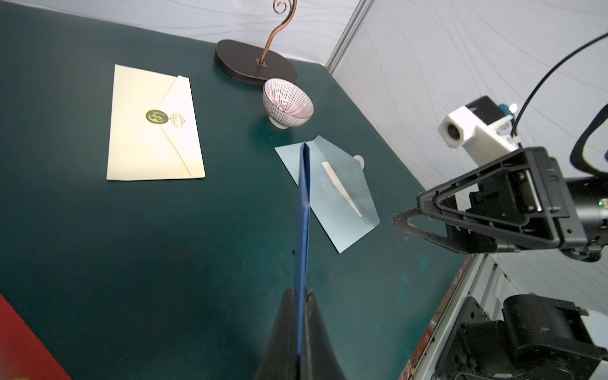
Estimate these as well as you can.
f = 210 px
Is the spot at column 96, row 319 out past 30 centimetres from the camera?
no
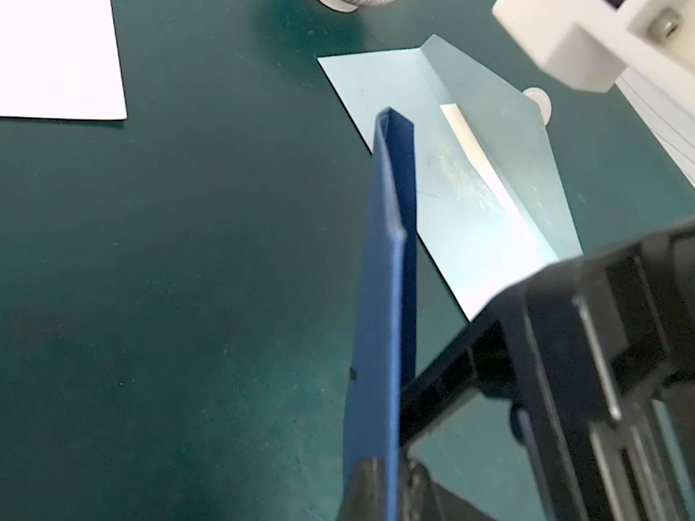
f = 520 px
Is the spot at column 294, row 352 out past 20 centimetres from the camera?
yes
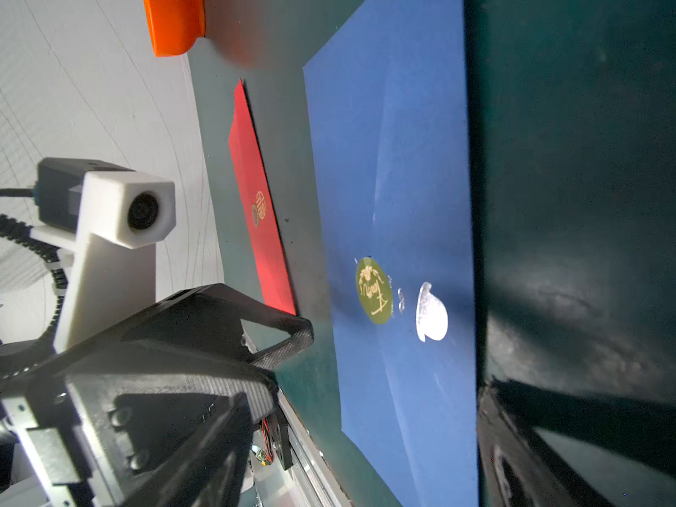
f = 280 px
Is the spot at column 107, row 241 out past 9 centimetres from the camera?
yes
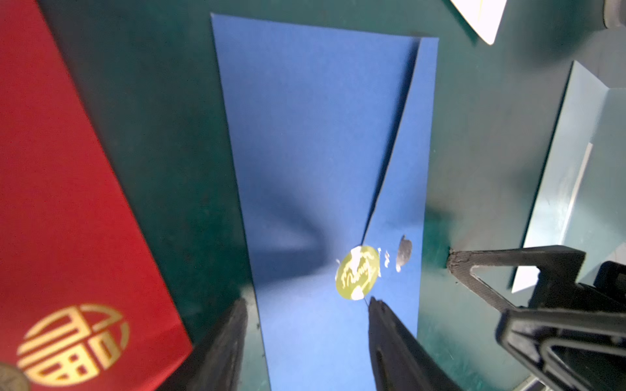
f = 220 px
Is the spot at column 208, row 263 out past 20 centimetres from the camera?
no
